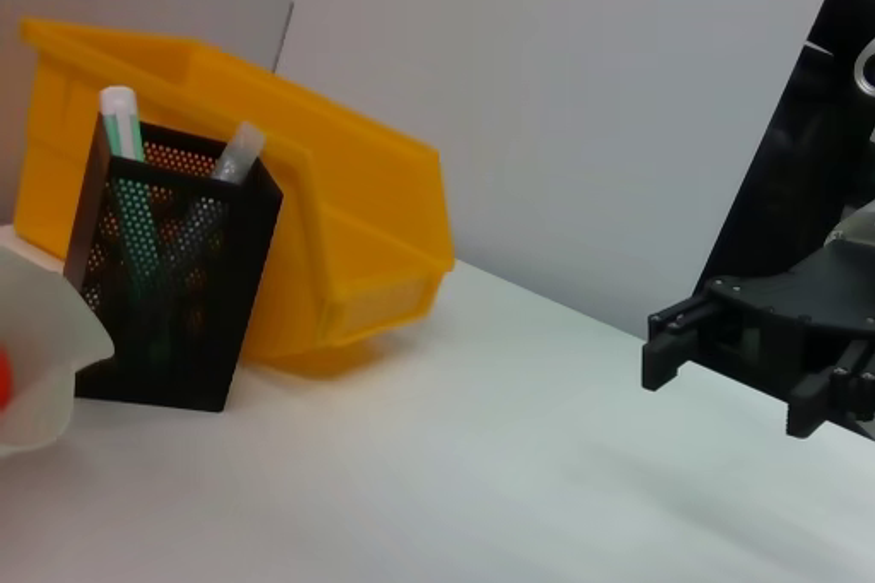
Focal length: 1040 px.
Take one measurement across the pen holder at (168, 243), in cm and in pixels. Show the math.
True size ~ 12.9 cm
Edges: (133, 403), (194, 136)
Apparent size = sqrt((194 - 133)**2 + (403 - 136)**2) = 274 px
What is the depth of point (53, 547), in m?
0.359
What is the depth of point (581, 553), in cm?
49.0
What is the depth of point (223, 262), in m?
0.454
